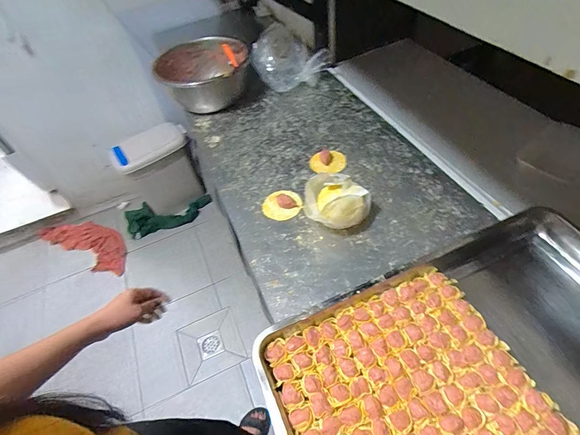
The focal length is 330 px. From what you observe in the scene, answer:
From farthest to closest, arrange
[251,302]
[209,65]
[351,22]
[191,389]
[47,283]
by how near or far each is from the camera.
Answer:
[47,283] > [251,302] > [191,389] > [209,65] > [351,22]

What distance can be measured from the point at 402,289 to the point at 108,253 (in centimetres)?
162.5

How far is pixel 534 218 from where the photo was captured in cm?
58.8

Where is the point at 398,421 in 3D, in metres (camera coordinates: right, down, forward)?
(0.143, 0.270, 0.436)

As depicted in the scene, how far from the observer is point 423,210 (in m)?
0.685

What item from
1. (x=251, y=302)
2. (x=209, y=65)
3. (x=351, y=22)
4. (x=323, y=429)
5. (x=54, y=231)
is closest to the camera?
(x=323, y=429)

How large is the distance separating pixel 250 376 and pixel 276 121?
3.183 ft

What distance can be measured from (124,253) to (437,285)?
1.611 meters

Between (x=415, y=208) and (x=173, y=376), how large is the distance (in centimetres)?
116.2

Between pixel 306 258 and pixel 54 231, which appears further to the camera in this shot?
pixel 54 231

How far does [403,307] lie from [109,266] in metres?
1.581

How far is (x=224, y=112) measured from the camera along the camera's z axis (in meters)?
0.981

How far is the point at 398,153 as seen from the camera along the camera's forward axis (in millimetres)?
786

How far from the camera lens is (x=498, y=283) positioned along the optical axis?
56.5 centimetres

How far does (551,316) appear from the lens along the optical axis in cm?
52.8

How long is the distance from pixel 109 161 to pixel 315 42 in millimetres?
1308

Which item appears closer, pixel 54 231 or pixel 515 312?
pixel 515 312

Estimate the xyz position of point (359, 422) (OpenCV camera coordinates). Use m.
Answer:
(0.094, 0.274, 0.441)

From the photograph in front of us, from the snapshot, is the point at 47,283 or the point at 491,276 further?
the point at 47,283

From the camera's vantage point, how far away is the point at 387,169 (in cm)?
76.9

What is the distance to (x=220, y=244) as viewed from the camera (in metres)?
1.652

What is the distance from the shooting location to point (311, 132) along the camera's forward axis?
88.3 cm

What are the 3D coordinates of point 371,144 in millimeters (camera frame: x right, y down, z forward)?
(203, -182, 822)
